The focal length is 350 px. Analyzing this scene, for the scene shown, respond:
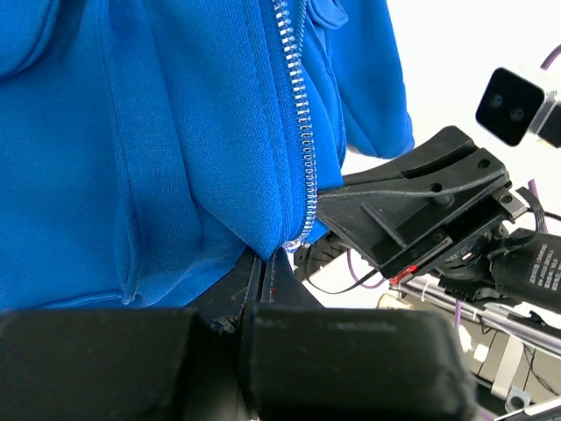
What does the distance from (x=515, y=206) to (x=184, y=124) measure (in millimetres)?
188

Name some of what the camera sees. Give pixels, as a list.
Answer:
- zipper teeth (302, 132)

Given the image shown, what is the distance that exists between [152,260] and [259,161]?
6.1cm

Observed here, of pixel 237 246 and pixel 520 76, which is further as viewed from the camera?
pixel 520 76

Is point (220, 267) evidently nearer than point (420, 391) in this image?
No

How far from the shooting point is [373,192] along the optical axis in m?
0.191

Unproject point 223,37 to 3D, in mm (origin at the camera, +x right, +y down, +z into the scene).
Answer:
(-18, -52, 101)

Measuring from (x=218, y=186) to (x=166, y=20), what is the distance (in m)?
0.054

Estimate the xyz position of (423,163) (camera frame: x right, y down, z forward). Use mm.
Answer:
(86, -30, 210)

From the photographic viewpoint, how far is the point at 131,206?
12.5 cm

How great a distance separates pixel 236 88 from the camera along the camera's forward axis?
4.19 inches

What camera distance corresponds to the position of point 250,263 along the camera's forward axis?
0.385ft

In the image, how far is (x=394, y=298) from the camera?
0.752m

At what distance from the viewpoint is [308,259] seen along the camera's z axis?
50.1cm

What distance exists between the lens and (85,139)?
0.124 m

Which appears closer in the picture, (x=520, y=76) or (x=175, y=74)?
(x=175, y=74)

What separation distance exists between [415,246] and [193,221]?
14.2cm

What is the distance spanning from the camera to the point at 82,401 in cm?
2.8
